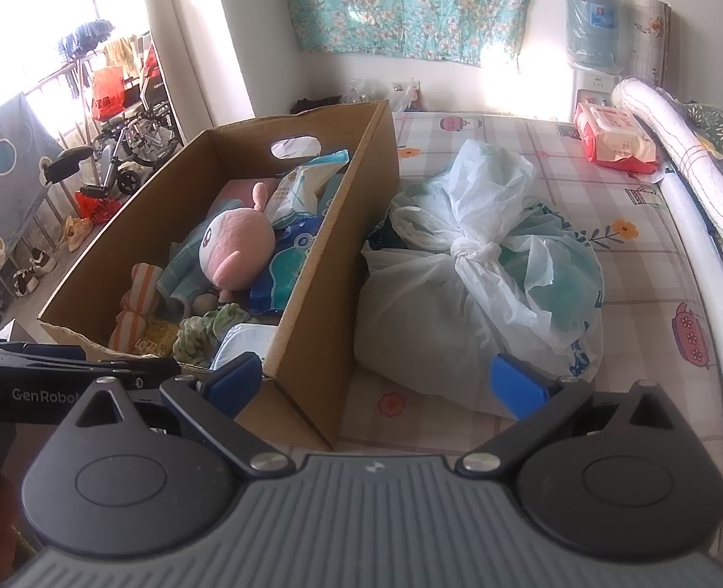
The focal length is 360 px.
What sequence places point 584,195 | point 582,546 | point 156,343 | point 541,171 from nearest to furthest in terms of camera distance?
point 582,546, point 156,343, point 584,195, point 541,171

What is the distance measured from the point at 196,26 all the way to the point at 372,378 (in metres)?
1.773

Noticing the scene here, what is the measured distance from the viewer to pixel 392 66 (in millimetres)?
1701

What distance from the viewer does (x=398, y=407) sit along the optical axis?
0.269m

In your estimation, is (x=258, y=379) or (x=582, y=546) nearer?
(x=582, y=546)

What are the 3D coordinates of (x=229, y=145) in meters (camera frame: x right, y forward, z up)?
(-0.206, 0.499, 0.226)

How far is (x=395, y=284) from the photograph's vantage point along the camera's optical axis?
0.842 ft

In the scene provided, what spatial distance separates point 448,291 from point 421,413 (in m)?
0.095

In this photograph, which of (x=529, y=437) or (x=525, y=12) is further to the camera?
(x=525, y=12)

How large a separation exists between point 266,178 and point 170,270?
212 mm

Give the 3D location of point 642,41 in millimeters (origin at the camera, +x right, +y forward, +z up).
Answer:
(1312, 982, 1164)

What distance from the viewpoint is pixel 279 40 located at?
5.100 ft

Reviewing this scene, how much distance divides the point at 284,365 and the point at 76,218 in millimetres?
2403

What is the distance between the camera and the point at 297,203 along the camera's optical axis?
40.3 cm

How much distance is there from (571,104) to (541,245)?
1.659 meters

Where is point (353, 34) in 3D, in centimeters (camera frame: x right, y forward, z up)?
(-5.6, 157.4, 137.6)

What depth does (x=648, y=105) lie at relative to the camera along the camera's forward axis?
402mm

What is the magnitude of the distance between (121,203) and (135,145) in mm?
406

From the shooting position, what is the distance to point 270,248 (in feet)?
1.131

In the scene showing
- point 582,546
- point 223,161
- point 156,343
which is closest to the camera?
point 582,546

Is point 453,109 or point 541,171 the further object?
point 453,109

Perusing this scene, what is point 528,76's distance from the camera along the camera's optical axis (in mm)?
1486

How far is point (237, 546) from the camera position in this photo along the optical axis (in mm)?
39
